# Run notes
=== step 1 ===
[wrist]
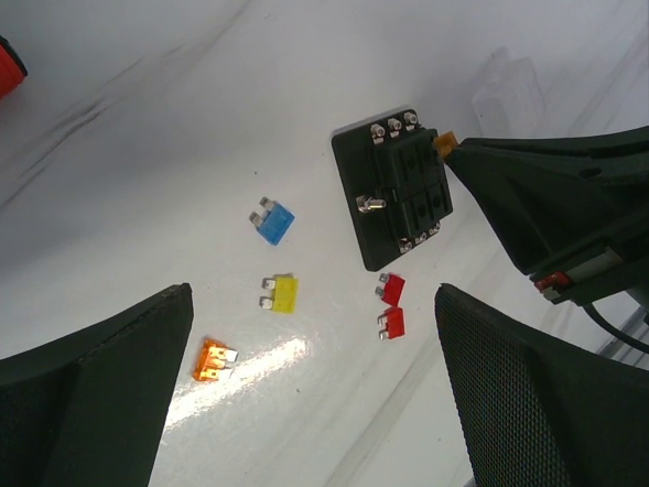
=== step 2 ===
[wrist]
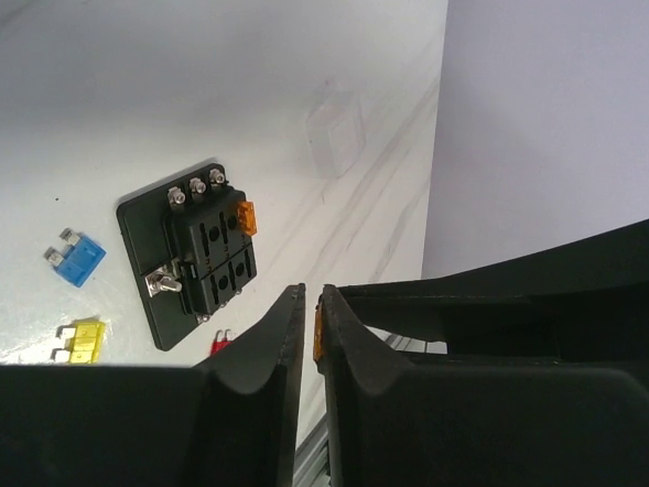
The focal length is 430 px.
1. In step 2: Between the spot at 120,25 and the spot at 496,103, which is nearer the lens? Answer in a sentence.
It's the spot at 120,25.
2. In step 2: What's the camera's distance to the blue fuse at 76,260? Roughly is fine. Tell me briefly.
Around 177mm.
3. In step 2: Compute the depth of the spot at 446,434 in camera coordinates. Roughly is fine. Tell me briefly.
About 31mm from the camera.
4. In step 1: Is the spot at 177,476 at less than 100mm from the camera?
no
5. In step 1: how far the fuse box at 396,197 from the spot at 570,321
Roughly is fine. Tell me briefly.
Roughly 314mm.
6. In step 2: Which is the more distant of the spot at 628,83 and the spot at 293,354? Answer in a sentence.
The spot at 628,83, it's more distant.
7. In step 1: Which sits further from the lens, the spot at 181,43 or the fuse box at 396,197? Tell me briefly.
the fuse box at 396,197
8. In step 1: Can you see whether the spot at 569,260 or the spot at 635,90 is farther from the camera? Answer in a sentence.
The spot at 635,90 is the more distant one.
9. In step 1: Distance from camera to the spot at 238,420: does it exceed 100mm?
yes
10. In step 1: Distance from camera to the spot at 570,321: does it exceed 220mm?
yes
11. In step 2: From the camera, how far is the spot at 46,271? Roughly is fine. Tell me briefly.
About 168mm.
